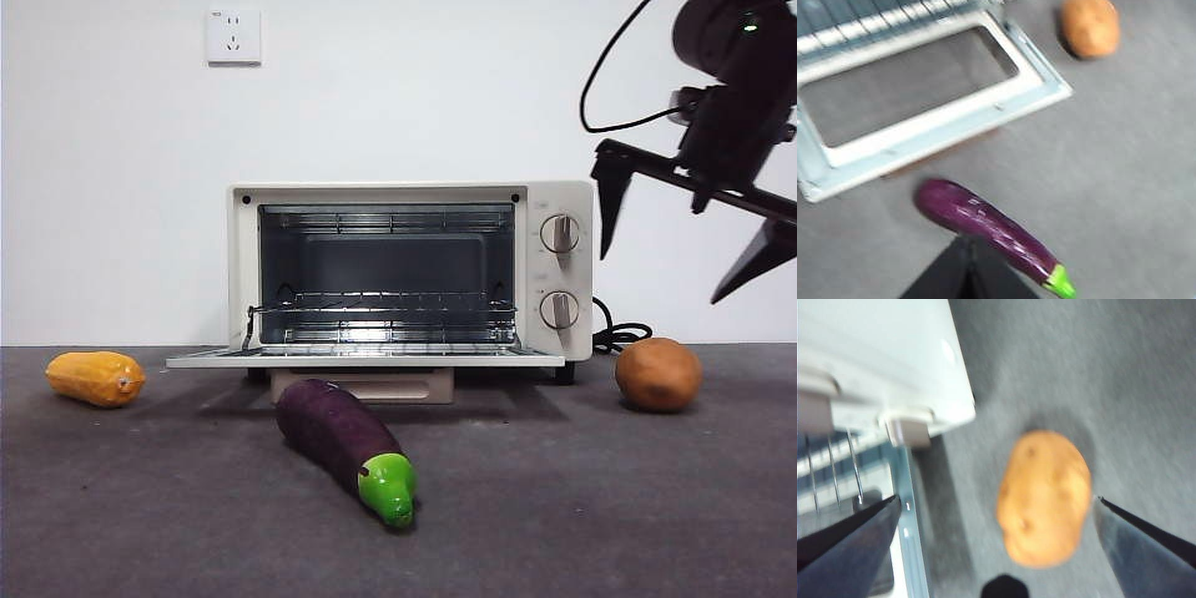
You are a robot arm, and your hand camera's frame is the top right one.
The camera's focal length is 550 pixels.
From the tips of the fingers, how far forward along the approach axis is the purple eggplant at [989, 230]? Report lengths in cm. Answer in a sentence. The fingertips would draw even with the purple eggplant at [989, 230] after a forward move of 33.3 centimetres.
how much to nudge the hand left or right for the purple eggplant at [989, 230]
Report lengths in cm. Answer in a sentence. The lateral shift required before the jaws line up with the purple eggplant at [989, 230] is 1.9 centimetres to the right.
